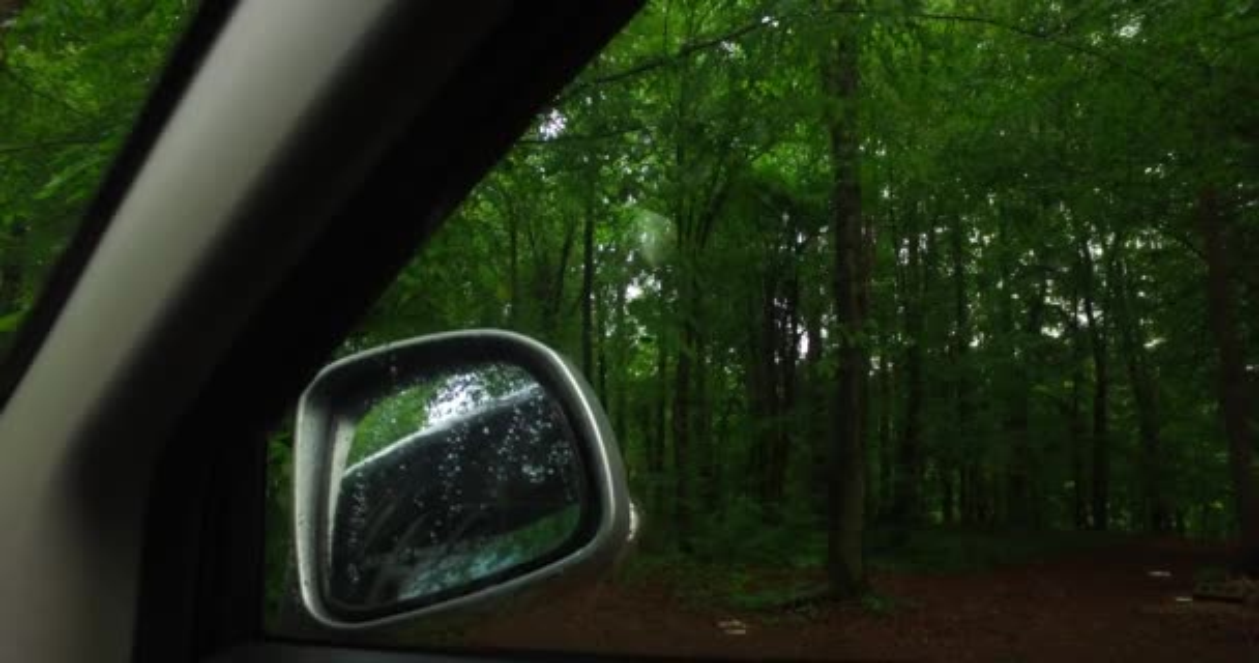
Let me know the depth of the mirror housing at (x=427, y=487). Round it. 79 cm.
From where this photo was taken, how far away is the point at (x=535, y=519)? Round it. 76 cm.
depth from camera for the mirror glass at (x=450, y=487)
Round it. 78 cm.
Quick one: depth of the point at (x=502, y=552)? Round it. 77 cm.
What's the camera depth reading for the point at (x=206, y=494)? Round it. 83 cm.
